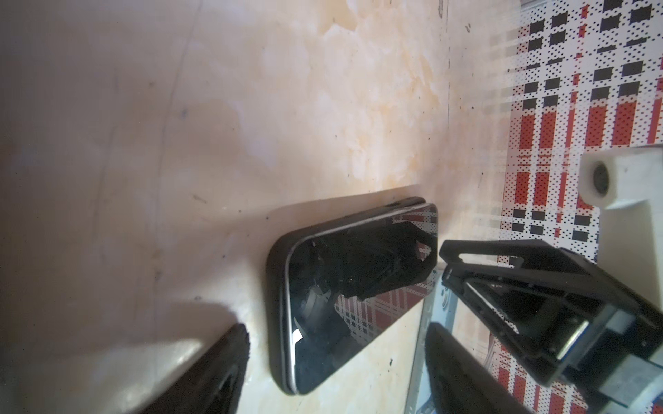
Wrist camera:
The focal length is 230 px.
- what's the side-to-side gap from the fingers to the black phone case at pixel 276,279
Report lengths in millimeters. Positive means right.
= -24
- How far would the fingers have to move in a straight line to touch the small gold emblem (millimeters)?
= not in this picture
